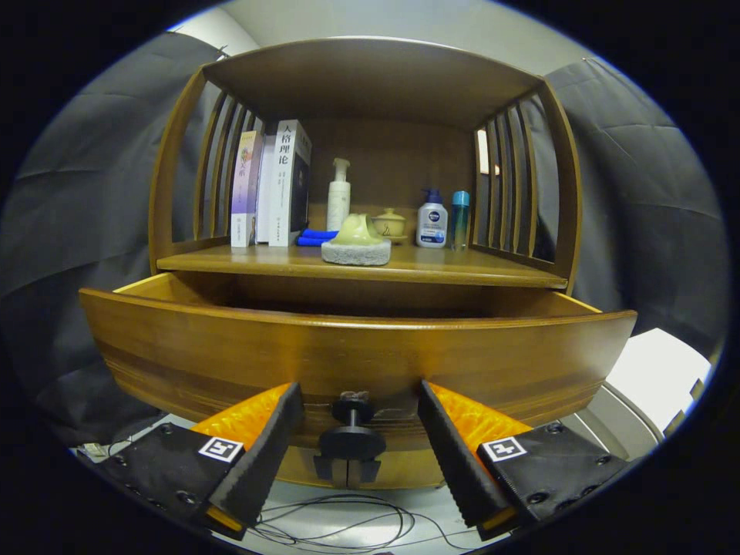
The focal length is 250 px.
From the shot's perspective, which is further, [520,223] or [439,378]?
[520,223]

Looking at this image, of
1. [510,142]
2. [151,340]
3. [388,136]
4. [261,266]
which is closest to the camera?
[151,340]

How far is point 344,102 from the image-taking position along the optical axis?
42.5cm

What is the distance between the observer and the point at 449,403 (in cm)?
11.1

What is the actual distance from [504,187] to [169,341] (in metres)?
0.548

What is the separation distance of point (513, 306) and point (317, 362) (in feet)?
1.114

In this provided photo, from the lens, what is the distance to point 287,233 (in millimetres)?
392

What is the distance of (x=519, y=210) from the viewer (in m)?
0.374

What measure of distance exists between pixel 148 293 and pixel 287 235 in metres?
0.243

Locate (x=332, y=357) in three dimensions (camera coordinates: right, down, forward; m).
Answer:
(-0.021, 0.051, 0.133)

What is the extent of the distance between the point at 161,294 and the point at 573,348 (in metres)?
0.417

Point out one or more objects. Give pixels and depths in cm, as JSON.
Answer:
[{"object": "countertop stand books", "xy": [274, 185], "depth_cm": 37.2}, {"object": "blue cloth", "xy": [316, 235], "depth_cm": 41.2}, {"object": "lotion bottle", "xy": [432, 220], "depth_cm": 48.6}, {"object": "wooden drawer", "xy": [358, 351], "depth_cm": 13.3}, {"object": "white pump bottle", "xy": [338, 196], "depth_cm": 45.8}, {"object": "small lidded cup", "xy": [390, 223], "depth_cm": 48.1}]

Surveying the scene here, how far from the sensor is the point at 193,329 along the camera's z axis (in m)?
0.127

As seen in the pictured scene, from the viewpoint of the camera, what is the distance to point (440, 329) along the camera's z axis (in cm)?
13.3

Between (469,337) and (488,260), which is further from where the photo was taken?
(488,260)

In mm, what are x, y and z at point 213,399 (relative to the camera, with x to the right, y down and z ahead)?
(-113, 100, 136)

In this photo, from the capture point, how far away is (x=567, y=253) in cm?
25.4

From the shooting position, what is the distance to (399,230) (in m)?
0.494
